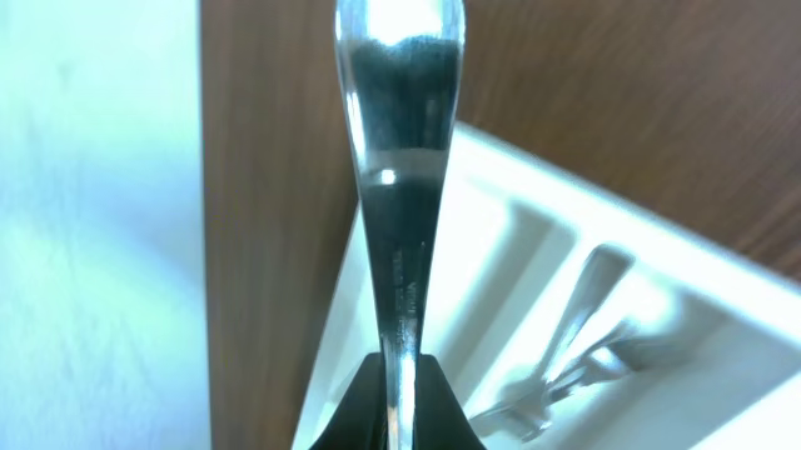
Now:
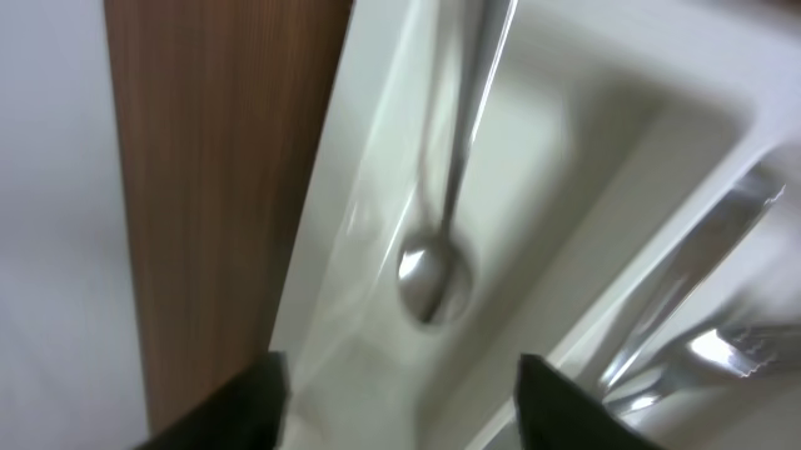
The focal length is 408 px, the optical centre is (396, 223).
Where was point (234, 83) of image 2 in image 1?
[291, 163]
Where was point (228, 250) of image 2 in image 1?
[281, 277]
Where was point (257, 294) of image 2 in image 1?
[302, 310]
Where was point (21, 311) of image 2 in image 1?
[131, 320]
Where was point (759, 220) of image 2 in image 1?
[628, 271]
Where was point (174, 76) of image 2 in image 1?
[247, 155]
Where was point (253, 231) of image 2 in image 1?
[301, 264]
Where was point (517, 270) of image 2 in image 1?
[484, 298]
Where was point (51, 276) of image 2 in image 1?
[151, 295]
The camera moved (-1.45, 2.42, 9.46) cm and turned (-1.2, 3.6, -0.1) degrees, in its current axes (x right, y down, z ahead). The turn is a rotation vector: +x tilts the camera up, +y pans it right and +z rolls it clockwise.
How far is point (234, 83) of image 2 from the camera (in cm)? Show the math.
Same point in image 1: (291, 163)
Lens distortion: small
With the camera's turn undone = (291, 163) rotated by (1.2, -3.6, 0.1) degrees = (263, 153)
Disparity in y = 153 - 83 = 70 px
Pixels from centre = 153 - 223 = -70 px
Depth = (focal length * move down - pixels from centre * move ahead) / disparity = (408 * 2.42 - (-70) * 9.46) / 70 = (987.36 - (-662.2)) / 70 = 1649.56 / 70 = 23.6 cm
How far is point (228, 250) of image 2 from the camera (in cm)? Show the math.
Same point in image 1: (281, 277)
Lens distortion: small
With the camera's turn undone = (281, 277) rotated by (1.2, -3.6, 0.1) degrees = (253, 269)
Disparity in x = 253 - 228 = 25 px
Pixels from centre = 253 - 396 = -143 px
Depth = (focal length * move right - pixels from centre * move ahead) / disparity = (408 * (-1.45) - (-143) * 9.46) / 25 = (-591.6 - (-1352.78)) / 25 = 761.18 / 25 = 30.4 cm
